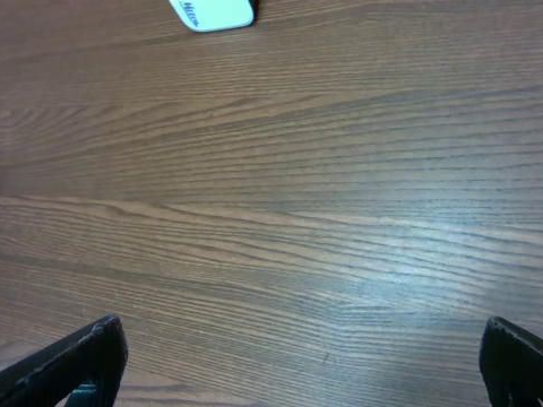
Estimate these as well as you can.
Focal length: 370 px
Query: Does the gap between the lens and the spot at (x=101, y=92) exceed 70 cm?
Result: No
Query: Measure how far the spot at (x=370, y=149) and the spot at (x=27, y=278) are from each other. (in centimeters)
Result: About 41.0 cm
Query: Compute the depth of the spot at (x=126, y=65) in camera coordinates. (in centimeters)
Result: About 47.6 cm
